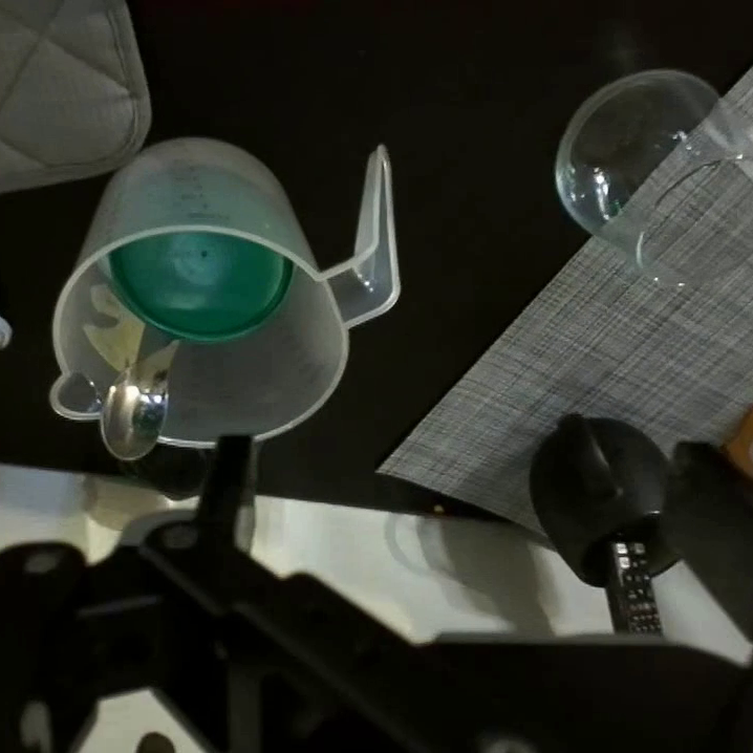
### Estimate the silver spoon @ (x=136, y=394)'s real width, not how big it looks in the image.
~1.2 inches

### Please tell me the depth of the silver spoon @ (x=136, y=394) as seen from the camera.
~14.7 inches

### How long is the silver spoon @ (x=136, y=394) from one end to the other?
~2.0 inches

